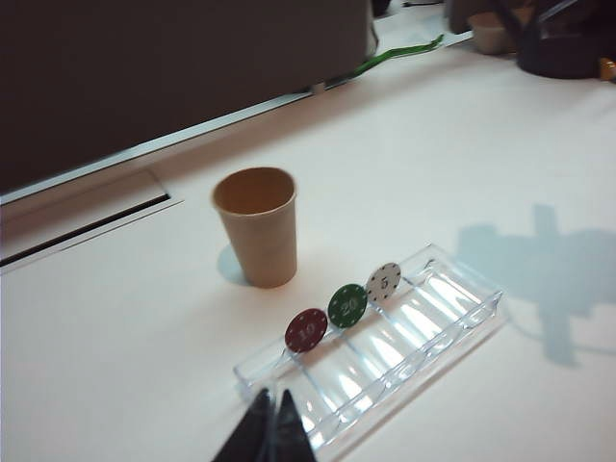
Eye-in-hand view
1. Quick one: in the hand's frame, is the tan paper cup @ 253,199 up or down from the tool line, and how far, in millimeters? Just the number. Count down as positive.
93
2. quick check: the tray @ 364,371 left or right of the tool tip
right
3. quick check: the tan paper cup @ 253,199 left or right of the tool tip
left
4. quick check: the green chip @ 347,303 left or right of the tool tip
right
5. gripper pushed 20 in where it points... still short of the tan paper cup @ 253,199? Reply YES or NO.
NO
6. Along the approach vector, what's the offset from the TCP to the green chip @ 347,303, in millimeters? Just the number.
215
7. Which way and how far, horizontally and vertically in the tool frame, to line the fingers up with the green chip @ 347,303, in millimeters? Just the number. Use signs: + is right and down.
33, 141
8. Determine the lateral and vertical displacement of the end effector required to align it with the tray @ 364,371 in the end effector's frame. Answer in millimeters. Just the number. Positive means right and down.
44, 171
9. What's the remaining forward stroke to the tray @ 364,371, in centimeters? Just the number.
17.3
